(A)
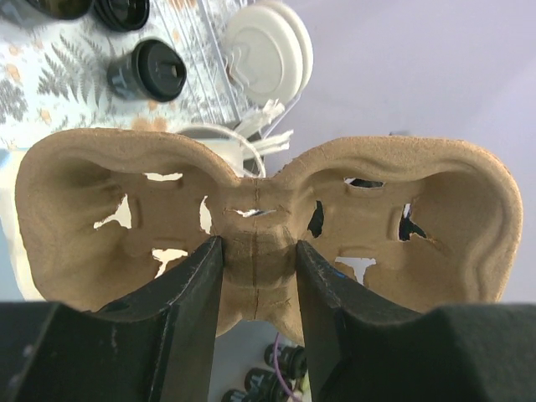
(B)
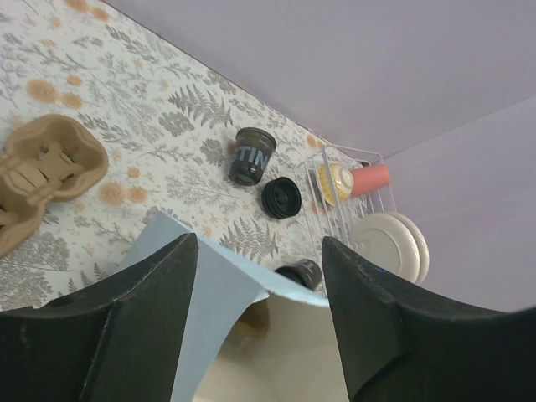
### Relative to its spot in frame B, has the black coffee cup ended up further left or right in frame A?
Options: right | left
left

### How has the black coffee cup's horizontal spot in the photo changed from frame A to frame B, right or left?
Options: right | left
right

